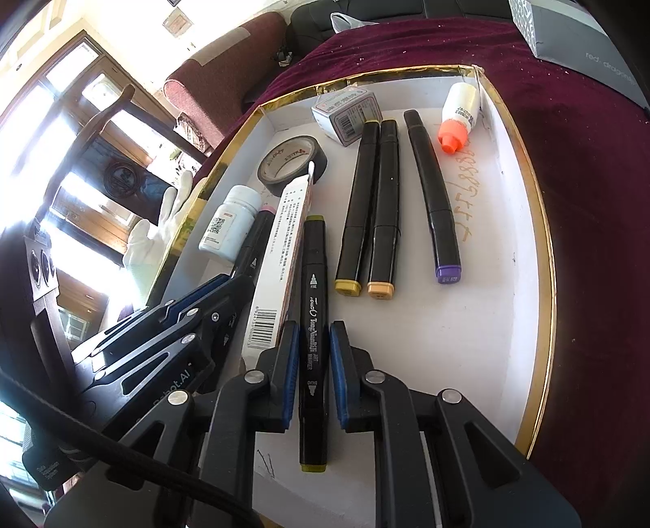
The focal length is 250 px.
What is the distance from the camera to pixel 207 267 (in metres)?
0.201

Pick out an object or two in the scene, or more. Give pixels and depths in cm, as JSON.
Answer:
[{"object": "olive-capped marker", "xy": [313, 309], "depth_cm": 12.0}]

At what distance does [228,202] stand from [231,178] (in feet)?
0.180

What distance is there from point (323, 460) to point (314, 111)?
23.6 centimetres

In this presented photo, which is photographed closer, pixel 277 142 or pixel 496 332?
pixel 496 332

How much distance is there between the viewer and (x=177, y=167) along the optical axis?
157.2 cm

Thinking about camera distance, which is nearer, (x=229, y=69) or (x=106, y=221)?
(x=229, y=69)

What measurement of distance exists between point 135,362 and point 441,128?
224 millimetres

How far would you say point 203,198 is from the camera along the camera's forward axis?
0.632 feet

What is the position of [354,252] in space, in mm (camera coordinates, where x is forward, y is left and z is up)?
(131, -22, 8)

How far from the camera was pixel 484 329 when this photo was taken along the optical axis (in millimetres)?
95

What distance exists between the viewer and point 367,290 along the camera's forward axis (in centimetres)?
13.1

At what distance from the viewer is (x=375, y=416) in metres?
0.063

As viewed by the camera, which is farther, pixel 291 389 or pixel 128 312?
pixel 128 312

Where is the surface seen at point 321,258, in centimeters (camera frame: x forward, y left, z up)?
(13.5, -0.5, 0.5)

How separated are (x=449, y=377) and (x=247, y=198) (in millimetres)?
167

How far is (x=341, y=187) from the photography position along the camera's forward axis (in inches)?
6.78

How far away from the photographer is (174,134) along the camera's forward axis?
54.4 cm
